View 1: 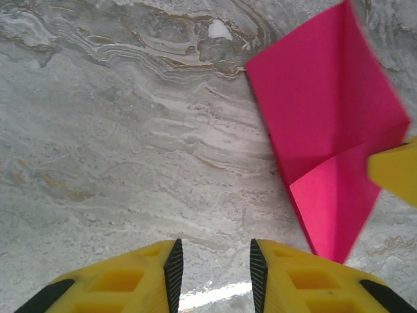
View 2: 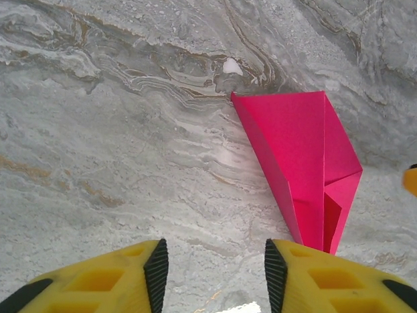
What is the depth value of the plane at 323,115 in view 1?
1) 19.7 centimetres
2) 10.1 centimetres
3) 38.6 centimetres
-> 1
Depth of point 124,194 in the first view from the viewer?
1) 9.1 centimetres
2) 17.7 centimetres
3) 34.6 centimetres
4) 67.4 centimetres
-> 2
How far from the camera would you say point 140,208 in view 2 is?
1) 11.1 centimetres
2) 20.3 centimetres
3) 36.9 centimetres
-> 2
